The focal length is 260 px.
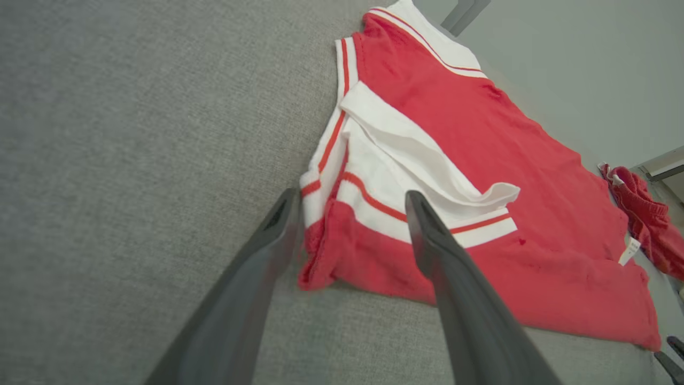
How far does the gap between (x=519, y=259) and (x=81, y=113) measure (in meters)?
0.26

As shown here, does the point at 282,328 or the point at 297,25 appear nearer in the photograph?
the point at 282,328

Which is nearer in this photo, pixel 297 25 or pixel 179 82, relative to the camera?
pixel 179 82

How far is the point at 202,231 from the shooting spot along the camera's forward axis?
10.6cm

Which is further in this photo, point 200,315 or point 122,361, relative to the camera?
point 122,361

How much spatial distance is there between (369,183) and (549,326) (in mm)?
183

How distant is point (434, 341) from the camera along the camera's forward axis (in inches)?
5.68

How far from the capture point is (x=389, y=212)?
0.14m

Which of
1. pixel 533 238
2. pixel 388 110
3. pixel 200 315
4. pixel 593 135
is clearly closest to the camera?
pixel 200 315

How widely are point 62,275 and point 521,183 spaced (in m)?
0.30

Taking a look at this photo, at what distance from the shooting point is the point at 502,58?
699 mm

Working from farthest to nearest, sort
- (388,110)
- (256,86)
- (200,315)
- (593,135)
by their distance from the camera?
(593,135) > (388,110) > (256,86) > (200,315)

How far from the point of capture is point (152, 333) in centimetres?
9.2

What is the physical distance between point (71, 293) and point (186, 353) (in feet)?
0.23

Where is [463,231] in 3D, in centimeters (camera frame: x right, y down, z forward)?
(7.8, 3.1, 16.9)

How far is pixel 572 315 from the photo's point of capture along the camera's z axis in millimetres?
201

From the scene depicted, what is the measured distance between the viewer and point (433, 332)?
0.14m

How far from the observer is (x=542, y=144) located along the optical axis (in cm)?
29.4

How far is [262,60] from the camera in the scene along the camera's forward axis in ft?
0.49

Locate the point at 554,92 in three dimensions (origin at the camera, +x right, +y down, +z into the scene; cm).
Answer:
(62.8, -27.3, 75.5)

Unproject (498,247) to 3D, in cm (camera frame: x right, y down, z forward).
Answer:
(10.7, 4.3, 17.7)

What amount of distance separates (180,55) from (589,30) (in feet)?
2.94

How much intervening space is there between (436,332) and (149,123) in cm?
17.8
